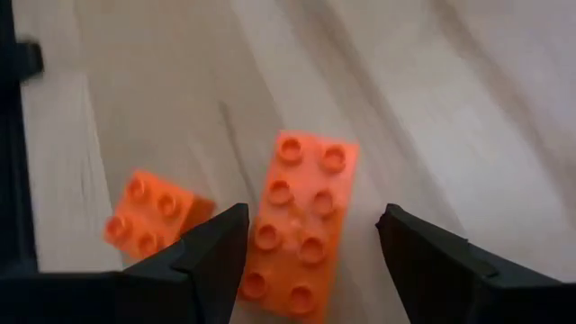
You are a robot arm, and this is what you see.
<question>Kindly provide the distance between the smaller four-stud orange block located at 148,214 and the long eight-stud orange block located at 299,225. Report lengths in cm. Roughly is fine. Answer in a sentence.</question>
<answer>The estimated distance from the long eight-stud orange block located at 299,225 to the smaller four-stud orange block located at 148,214 is 6 cm.</answer>
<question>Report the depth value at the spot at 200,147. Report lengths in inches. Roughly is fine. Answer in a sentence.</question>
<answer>Along the camera's viewing axis, the spot at 200,147 is 6 in out.</answer>
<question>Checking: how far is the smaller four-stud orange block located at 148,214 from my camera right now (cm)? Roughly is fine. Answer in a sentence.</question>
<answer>From the lens, the smaller four-stud orange block located at 148,214 is about 12 cm away.</answer>
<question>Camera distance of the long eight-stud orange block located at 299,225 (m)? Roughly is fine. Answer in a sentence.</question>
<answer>Seen from the camera, the long eight-stud orange block located at 299,225 lies at a depth of 0.10 m.</answer>
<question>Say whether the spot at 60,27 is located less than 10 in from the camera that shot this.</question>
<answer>yes</answer>
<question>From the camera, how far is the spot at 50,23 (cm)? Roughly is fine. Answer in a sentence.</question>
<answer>The depth of the spot at 50,23 is 18 cm.</answer>
